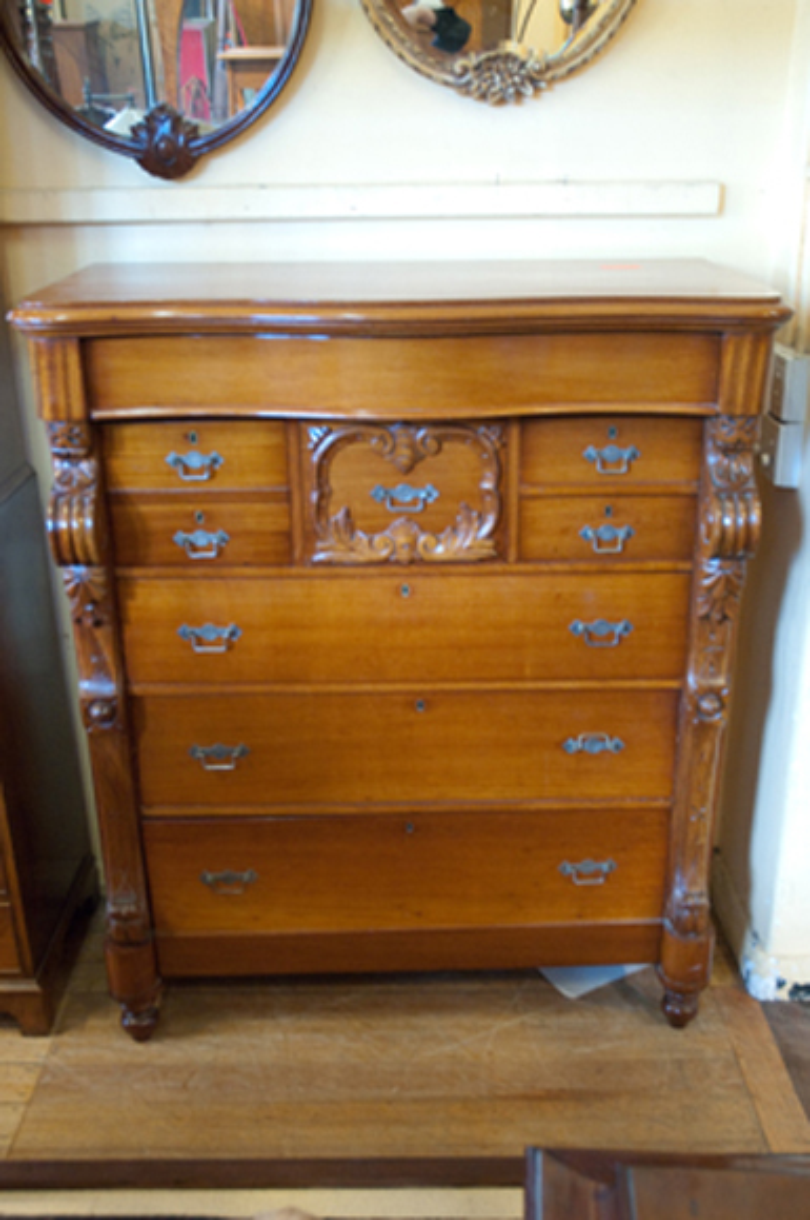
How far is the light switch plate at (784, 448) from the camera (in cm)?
206.3
